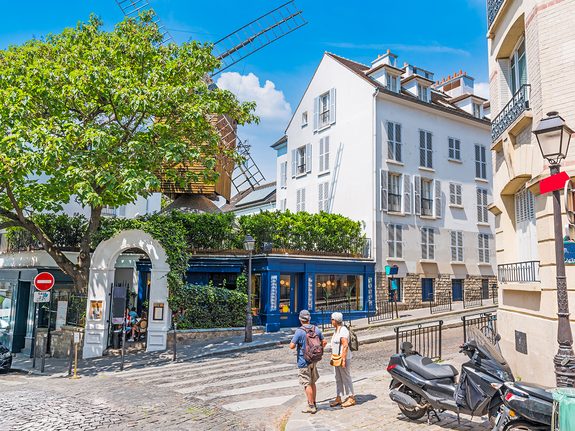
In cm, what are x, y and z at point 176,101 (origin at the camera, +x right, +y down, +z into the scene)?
(-364, -374, 1478)

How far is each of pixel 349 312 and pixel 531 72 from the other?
12851 mm

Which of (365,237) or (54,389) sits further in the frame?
(365,237)

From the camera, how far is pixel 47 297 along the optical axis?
578 inches

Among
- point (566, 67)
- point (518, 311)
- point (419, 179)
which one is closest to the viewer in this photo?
point (566, 67)

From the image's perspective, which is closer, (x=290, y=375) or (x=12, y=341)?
(x=290, y=375)

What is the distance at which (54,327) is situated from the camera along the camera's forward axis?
17446 mm

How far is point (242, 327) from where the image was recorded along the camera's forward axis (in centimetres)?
1818

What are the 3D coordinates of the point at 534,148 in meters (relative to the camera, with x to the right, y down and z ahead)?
(5.06, -1.37, 9.04)

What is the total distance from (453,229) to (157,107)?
62.7 ft

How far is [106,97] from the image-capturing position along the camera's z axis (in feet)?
47.4

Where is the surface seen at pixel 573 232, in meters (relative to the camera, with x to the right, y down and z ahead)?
(4.60, 0.28, 7.07)

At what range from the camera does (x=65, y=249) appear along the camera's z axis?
1960cm

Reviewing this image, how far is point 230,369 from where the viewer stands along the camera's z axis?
12159 millimetres

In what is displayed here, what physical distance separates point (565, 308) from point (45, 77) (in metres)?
14.8

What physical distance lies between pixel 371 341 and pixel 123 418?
1034cm

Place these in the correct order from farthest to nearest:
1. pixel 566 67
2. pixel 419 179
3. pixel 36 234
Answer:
pixel 419 179 → pixel 36 234 → pixel 566 67

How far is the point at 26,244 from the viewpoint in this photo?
21.4 m

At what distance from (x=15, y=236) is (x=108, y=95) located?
11.5 metres

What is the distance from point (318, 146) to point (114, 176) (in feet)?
53.7

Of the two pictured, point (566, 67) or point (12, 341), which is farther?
point (12, 341)

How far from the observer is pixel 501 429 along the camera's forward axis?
5077 mm

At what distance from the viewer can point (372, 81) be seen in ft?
83.7
